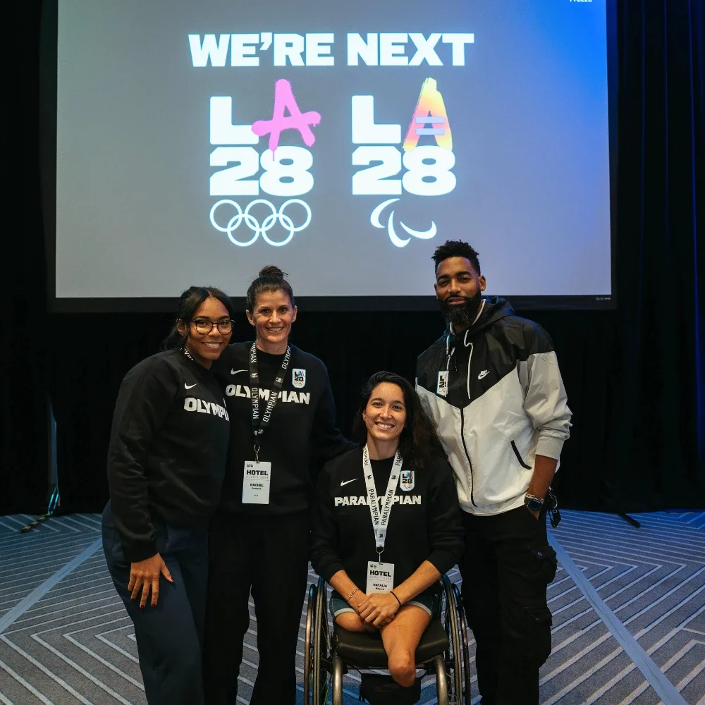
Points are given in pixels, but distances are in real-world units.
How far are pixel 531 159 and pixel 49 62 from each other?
3366mm

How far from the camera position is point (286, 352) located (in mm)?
2051

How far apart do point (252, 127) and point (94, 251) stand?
137 cm

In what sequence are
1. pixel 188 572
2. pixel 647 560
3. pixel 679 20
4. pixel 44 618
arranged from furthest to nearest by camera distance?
pixel 679 20 > pixel 647 560 > pixel 44 618 > pixel 188 572

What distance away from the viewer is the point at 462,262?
6.79 feet

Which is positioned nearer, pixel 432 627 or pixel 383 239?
pixel 432 627

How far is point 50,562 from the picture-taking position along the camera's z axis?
369 cm

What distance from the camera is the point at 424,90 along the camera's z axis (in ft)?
13.0

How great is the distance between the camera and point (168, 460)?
170 cm

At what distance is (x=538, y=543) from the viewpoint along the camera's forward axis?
75.7 inches

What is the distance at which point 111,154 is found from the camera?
13.3 feet

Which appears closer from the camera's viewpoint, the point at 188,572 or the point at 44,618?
the point at 188,572

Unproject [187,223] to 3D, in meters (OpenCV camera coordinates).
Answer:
(-1.12, -0.87, 4.04)

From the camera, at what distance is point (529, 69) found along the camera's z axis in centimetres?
399

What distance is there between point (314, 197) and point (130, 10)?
1.78 meters

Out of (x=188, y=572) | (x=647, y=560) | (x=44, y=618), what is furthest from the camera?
(x=647, y=560)

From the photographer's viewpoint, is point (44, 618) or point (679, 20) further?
point (679, 20)

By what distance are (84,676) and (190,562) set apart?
1073mm

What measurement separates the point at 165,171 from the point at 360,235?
54.9 inches

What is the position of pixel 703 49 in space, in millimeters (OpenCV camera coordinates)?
(2702, -2333, 4582)

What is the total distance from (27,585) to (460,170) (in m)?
3.64

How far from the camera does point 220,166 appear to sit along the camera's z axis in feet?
13.1

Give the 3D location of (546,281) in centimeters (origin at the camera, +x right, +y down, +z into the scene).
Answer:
(132, -48, 403)
